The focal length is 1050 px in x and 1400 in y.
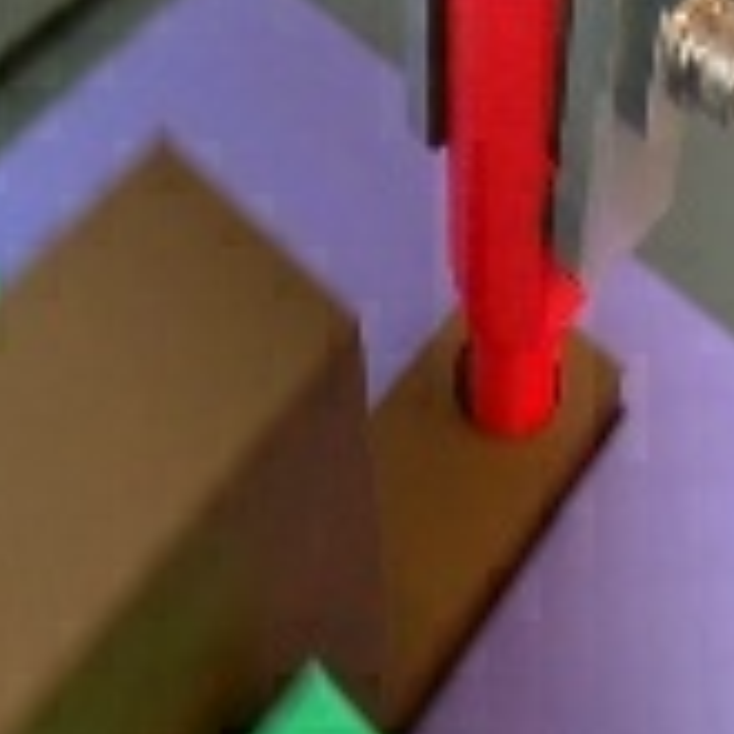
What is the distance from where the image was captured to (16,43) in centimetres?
32.1

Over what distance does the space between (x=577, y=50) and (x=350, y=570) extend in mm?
53

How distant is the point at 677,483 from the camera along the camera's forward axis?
0.594 ft

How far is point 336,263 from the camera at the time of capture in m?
0.210

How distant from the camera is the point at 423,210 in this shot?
0.703ft

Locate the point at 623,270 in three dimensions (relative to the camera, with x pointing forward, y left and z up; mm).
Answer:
(203, -51, 14)

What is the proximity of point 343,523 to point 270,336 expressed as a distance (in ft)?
0.079

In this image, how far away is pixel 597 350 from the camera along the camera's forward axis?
0.185 metres

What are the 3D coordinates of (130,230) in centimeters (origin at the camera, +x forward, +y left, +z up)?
(11.0, 2.4, 1.1)

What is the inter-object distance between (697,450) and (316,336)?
10.5cm

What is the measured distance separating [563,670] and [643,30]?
0.085m

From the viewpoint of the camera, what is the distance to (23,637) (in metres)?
0.091

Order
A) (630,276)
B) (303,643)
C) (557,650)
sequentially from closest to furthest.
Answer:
(303,643)
(557,650)
(630,276)

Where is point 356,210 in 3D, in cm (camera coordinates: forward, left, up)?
(21.6, 0.2, 2.4)

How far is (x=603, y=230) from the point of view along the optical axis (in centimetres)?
13.5

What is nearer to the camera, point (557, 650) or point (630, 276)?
point (557, 650)

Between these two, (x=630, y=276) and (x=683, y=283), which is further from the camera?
(x=683, y=283)

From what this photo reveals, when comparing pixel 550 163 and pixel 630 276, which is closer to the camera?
pixel 550 163

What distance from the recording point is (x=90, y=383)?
10.2 cm

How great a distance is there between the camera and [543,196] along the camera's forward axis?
0.464 feet

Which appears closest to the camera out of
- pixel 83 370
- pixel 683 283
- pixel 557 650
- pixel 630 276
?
pixel 83 370

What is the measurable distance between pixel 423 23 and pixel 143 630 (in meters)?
0.073
